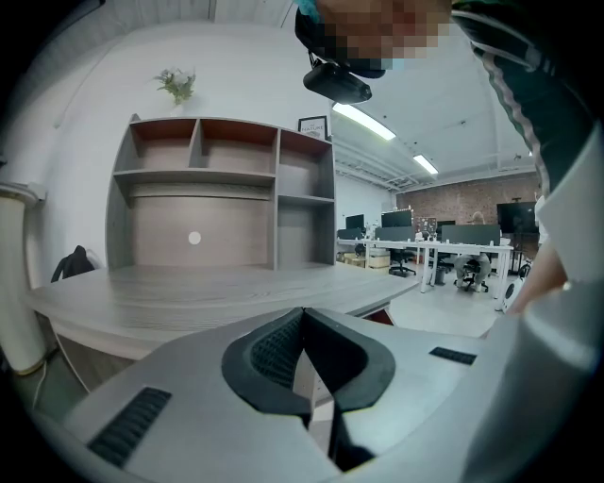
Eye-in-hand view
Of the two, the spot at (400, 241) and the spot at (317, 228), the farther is the spot at (400, 241).
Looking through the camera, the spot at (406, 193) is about 4.58 metres away.
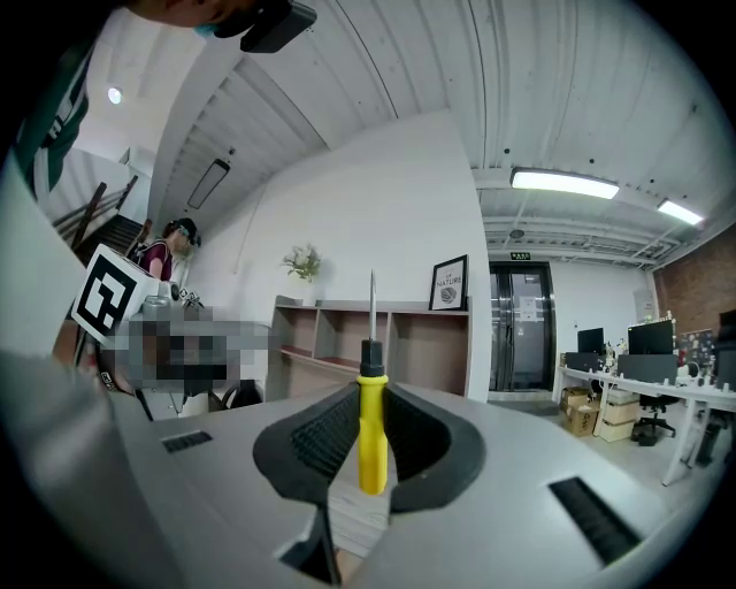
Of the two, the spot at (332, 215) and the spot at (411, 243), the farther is the spot at (332, 215).
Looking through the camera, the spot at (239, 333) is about 0.14 metres away.
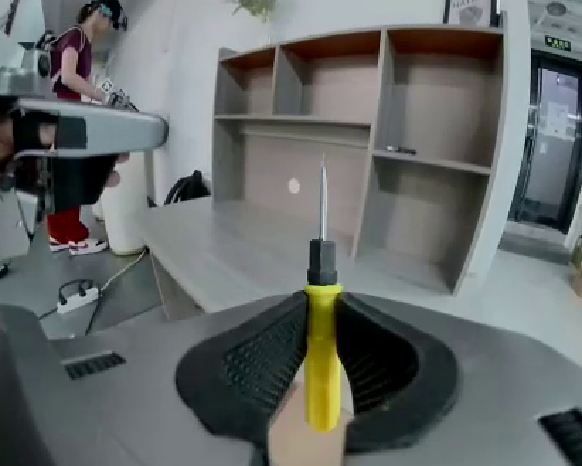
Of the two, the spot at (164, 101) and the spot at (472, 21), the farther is the spot at (164, 101).
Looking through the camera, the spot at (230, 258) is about 0.53 metres away.
